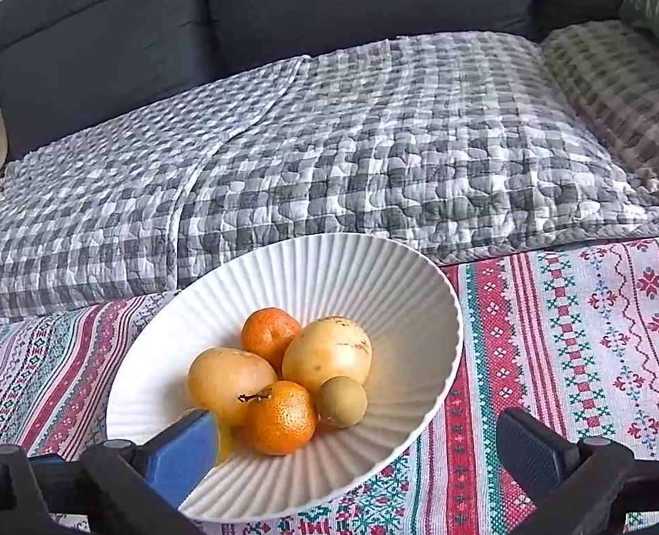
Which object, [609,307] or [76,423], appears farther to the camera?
[76,423]

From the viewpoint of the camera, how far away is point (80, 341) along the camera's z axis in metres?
0.401

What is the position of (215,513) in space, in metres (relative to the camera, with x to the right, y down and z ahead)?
(-0.051, 0.105, 0.199)

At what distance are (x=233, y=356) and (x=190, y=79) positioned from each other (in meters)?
0.738

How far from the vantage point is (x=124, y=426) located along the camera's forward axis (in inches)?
10.37

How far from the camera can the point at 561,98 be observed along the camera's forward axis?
18.87 inches

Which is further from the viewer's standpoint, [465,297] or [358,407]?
[465,297]

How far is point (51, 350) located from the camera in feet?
1.343

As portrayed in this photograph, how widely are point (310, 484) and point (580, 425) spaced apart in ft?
0.426

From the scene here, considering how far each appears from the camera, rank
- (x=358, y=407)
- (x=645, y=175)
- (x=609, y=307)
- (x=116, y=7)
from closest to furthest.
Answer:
(x=358, y=407) → (x=609, y=307) → (x=645, y=175) → (x=116, y=7)

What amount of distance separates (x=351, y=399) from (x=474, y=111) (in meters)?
0.294

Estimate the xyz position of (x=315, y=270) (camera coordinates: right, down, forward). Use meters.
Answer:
(-0.010, 0.002, 0.338)

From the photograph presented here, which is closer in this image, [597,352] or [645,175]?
[597,352]

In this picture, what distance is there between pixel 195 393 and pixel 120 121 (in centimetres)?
72.9

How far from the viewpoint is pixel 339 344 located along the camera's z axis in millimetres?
257

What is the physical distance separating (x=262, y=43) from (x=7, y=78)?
0.649 m

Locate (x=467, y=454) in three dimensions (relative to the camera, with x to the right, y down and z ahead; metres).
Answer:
(0.065, 0.089, 0.228)

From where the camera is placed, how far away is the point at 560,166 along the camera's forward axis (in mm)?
323

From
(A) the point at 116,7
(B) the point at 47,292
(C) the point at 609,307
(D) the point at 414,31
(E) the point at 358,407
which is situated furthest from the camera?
(A) the point at 116,7

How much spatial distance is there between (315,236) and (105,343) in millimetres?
194

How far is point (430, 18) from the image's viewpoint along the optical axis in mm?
692

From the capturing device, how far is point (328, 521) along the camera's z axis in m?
0.211

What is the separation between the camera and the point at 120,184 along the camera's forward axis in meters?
0.487
